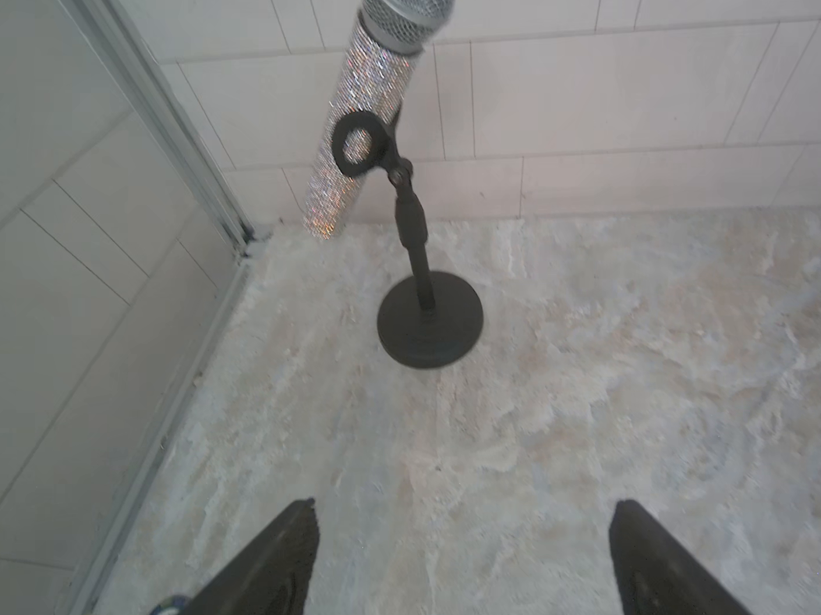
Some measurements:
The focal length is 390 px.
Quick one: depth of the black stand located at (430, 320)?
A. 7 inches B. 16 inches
B
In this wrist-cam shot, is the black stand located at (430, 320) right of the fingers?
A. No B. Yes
A
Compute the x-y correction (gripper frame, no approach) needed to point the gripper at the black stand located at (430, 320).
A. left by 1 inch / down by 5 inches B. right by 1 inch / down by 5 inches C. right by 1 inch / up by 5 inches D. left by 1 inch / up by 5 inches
A
